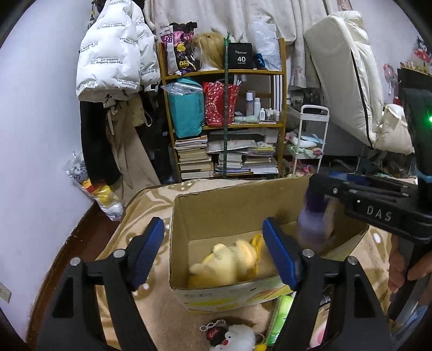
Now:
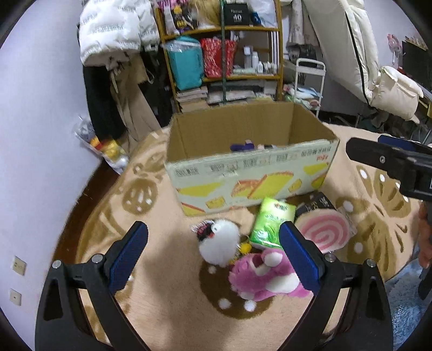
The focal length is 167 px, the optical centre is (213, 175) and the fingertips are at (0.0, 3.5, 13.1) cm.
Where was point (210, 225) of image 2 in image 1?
[223, 331]
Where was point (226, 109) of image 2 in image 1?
[237, 189]
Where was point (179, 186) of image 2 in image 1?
[188, 301]
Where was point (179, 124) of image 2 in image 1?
[182, 208]
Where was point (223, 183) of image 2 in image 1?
[239, 297]
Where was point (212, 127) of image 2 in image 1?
[221, 209]
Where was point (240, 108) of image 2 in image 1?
[252, 186]
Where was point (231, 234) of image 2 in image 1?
[247, 343]
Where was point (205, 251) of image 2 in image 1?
out of view
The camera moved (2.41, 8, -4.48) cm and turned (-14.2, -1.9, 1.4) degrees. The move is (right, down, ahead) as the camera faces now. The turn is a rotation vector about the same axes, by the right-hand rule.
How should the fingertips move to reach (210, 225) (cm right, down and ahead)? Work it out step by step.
Match in image 1: (223, 331)
Lens distortion: too large to triangulate
Depth by eye ≈ 21.8 cm
Right of the camera = (x - centre x) · depth / focal length = (210 - 213) · 21.8 / 167 = -0.4 cm
Down from the camera = (y - centre y) · depth / focal length = (225 - 175) · 21.8 / 167 = 6.5 cm
From the fingertips = (right, down, depth) - fingertips = (-0.4, 6.5, 21.8) - (0.0, 3.5, 13.1) = (-0.4, 3.0, 8.7) cm
Between the fingers? no
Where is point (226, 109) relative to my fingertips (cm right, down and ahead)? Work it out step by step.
Match in image 1: (237, 189)
Lens distortion: too large to triangulate
Depth by eye ≈ 28.6 cm
Right of the camera ≈ 2.3 cm
Down from the camera ≈ -12.0 cm
From the fingertips = (right, down, depth) - fingertips = (2.3, -12.0, 28.6) - (0.0, 3.5, 13.1) = (2.3, -15.5, 15.5) cm
Between the fingers? no
